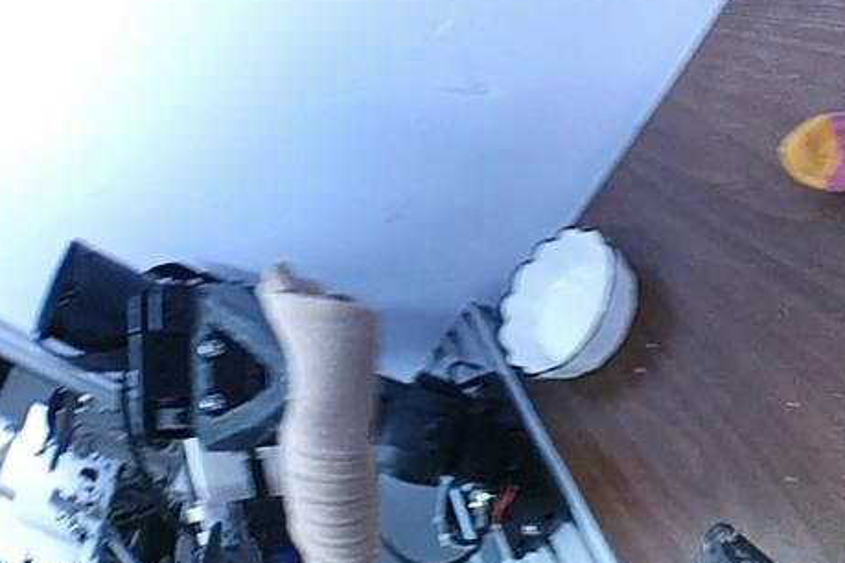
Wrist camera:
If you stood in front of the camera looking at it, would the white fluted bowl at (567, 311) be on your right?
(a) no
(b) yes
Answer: (a) no
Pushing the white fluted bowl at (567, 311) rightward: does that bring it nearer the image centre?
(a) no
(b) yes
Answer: (a) no
